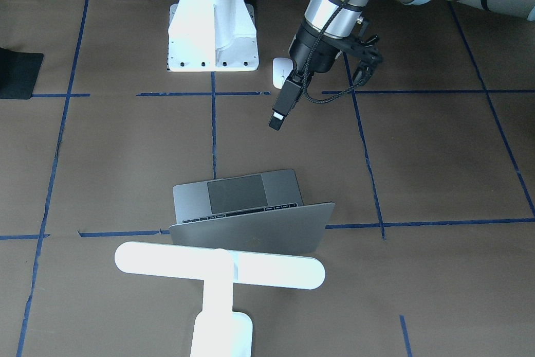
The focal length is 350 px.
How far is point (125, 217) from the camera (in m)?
0.84
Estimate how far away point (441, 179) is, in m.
0.92
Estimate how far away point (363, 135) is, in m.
0.96
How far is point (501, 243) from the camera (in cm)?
85.1
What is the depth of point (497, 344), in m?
0.76
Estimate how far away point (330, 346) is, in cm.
74.6
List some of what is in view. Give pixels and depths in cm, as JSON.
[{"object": "grey open laptop", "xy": [268, 215], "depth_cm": 64.1}, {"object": "white desk lamp", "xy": [222, 340], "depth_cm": 41.7}]
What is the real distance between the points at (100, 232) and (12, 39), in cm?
68.6
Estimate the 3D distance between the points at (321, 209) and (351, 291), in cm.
25.3
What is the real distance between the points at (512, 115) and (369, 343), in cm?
78.5
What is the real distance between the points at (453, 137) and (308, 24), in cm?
66.7
